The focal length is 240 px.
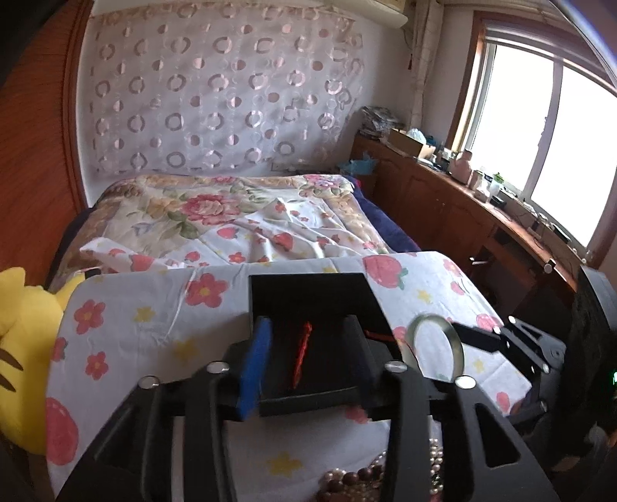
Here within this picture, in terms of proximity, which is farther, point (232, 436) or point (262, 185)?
point (262, 185)

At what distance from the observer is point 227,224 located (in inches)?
33.82

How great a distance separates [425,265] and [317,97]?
1847 millimetres

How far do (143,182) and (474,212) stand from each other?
5.909 ft

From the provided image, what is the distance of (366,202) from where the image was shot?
121.8 cm

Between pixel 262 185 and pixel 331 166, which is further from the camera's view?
pixel 331 166

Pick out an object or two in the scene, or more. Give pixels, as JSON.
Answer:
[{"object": "red string bracelet", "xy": [301, 357]}]

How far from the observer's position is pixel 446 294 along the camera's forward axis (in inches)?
13.94

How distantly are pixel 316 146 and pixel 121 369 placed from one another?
2111mm

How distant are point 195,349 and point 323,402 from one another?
5.46 inches

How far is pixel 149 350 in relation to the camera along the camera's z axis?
0.647 feet

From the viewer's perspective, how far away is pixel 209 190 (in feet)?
3.479

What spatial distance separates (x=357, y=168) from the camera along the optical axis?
1735 mm

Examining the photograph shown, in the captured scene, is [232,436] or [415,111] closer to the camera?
[232,436]

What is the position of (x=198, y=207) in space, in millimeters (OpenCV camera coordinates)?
(-470, -237, 925)

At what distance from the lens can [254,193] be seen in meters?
1.093

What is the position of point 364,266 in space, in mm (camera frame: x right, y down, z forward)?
(89, 6, 370)

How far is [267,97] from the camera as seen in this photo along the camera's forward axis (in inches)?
59.95
